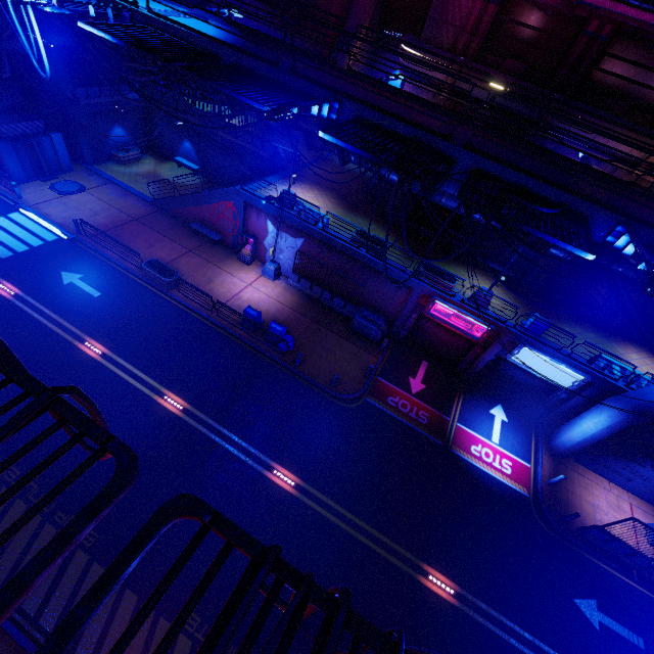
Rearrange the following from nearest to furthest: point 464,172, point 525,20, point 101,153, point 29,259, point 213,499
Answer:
point 464,172, point 213,499, point 525,20, point 29,259, point 101,153

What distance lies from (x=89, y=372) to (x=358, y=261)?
1508 cm

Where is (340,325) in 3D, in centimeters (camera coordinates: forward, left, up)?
(2125, -90, 10)

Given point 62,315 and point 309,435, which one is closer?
point 309,435

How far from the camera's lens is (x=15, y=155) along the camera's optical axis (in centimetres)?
2195

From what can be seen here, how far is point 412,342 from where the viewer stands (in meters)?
22.1

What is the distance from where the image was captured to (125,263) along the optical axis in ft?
66.7

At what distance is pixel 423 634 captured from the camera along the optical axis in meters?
11.9

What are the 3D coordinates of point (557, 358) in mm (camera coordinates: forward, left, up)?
(17156, -12090, -1635)

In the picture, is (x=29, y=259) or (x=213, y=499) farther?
(x=29, y=259)

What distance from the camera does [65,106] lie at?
23578mm

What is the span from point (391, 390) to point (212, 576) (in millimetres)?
17913

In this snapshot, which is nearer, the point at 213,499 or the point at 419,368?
the point at 213,499

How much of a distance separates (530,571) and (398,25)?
3839 centimetres

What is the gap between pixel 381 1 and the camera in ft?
84.9

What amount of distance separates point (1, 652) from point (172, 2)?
22.6 m

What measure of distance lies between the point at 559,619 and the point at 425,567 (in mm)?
5759

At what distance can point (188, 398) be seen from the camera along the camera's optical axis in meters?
15.7

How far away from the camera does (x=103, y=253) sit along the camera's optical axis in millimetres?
20438

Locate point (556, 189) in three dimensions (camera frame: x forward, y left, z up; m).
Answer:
(7.79, -5.46, 3.27)

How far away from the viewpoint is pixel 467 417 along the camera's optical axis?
19.0 meters

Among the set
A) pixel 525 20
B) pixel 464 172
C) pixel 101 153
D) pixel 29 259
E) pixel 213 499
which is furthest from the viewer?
pixel 101 153

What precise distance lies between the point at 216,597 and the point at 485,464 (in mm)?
13696
